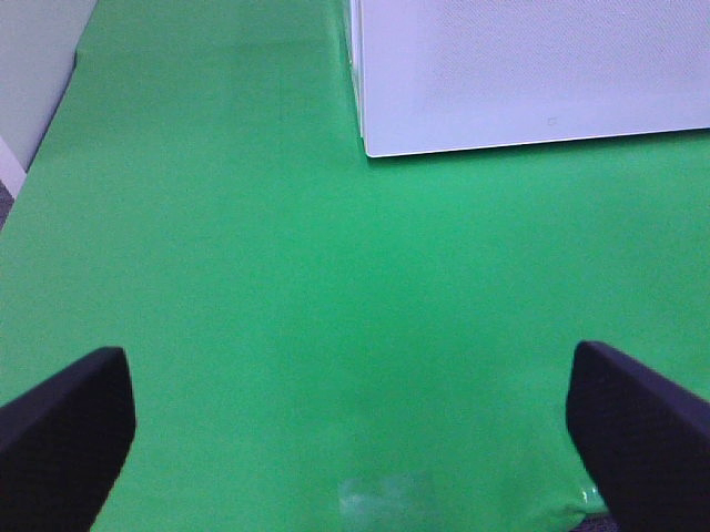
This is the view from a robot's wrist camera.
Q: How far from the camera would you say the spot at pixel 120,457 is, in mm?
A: 115 mm
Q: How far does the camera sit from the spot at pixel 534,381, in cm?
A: 39 cm
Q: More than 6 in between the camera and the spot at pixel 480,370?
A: yes
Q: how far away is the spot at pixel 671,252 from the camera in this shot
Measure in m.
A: 0.47 m
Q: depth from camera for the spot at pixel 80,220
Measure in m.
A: 0.53 m
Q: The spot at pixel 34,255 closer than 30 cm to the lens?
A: no
